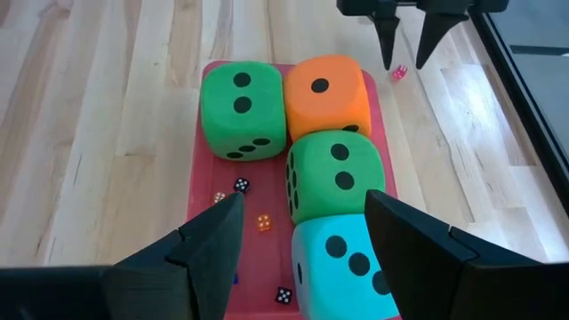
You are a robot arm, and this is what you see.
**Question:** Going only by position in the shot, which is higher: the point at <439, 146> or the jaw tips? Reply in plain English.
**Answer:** In the shot, the point at <439, 146> appears higher than the jaw tips.

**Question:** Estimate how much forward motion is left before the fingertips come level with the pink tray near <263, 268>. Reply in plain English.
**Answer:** The approach depth from the fingertips to the pink tray is about 13.6 cm.

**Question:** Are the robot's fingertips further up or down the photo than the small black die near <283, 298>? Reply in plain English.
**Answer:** The robot's fingertips are further up in the photo.

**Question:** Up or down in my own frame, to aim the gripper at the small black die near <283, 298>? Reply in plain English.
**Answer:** To aim directly at the small black die near <283, 298>, the end effector must shift, in its own frame, down.

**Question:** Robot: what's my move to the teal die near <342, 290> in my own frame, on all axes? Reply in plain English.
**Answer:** The fingertips will meet the teal die near <342, 290> after a gripper-frame move of 3.3 cm right, 10.8 cm down and 6.9 cm forward.

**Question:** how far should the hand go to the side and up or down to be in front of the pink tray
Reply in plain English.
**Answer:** The gripper is lined up with the pink tray once it moves 3.0 cm left and 14.6 cm down.

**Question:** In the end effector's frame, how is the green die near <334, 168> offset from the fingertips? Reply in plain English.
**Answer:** The TCP reaches the green die near <334, 168> after a tool-frame translation of 3.4 cm right, 4.0 cm down and 13.7 cm forward.

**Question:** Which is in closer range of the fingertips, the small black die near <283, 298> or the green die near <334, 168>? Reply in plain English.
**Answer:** Between the green die near <334, 168> and the small black die near <283, 298>, the end-of-arm tool is nearest to the green die.

